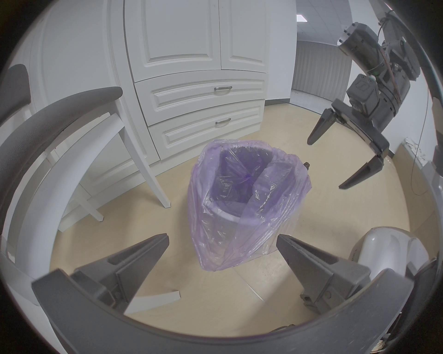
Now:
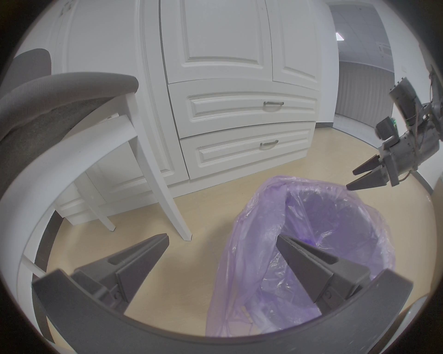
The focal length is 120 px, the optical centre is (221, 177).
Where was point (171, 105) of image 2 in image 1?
[138, 99]
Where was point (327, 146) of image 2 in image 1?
[281, 120]
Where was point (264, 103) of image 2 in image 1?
[215, 89]
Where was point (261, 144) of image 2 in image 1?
[216, 122]
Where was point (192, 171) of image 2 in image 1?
[161, 153]
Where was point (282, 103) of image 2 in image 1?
[231, 87]
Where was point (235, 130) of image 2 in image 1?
[193, 114]
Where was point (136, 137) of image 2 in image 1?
[124, 128]
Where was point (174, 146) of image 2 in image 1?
[144, 133]
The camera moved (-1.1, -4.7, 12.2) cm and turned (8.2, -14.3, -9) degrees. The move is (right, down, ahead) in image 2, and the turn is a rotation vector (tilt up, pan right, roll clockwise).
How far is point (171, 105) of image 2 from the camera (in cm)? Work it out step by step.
Match in image 1: (138, 99)
Lens distortion: too large to triangulate
Estimated depth ≈ 32.8 cm
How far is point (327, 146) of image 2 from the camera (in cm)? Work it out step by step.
Match in image 1: (281, 120)
Lens distortion: too large to triangulate
Estimated depth ≈ 88.8 cm
